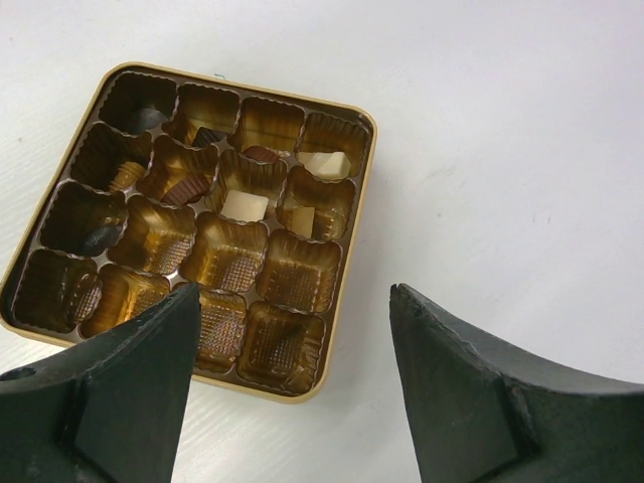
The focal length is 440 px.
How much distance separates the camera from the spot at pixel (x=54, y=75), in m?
Depth: 0.337 metres.

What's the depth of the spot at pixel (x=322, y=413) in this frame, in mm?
The spot at pixel (x=322, y=413) sits about 265 millimetres away.

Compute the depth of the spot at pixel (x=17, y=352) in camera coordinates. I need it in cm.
Somewhere near 26.3 centimetres.

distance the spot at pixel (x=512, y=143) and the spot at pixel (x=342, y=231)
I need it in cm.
Roughly 16.3 centimetres in a straight line.

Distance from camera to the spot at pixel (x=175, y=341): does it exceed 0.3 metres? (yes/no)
no

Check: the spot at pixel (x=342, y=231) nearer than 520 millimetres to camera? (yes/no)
yes

